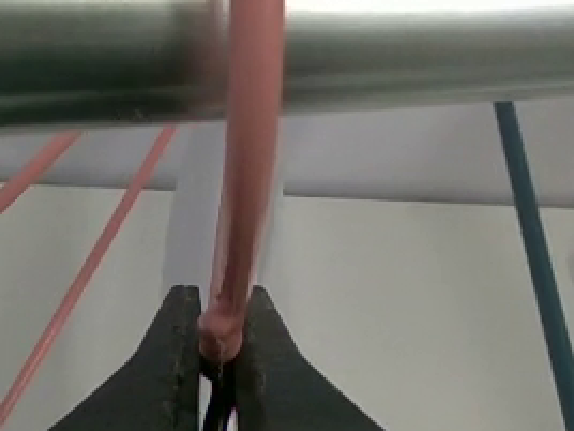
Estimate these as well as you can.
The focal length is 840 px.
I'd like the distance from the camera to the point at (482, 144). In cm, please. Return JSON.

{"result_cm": 65.6}

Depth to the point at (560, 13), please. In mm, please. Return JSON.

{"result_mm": 73}

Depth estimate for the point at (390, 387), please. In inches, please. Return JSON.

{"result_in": 24.7}

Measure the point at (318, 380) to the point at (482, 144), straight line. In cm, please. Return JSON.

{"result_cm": 58.0}

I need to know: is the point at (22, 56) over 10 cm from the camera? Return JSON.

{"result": false}

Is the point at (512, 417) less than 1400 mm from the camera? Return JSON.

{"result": true}

